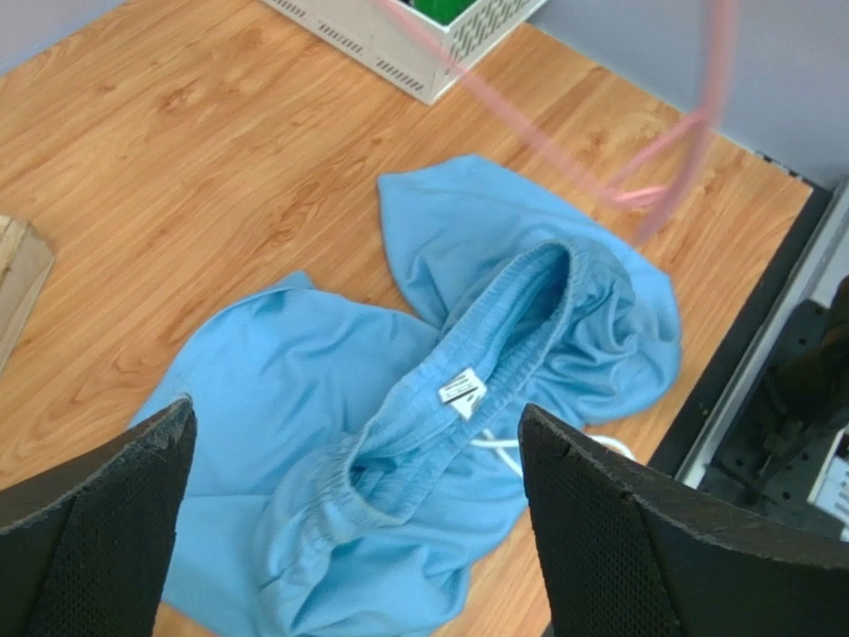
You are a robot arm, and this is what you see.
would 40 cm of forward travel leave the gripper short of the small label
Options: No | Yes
No
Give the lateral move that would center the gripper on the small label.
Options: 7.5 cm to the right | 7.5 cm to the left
7.5 cm to the right
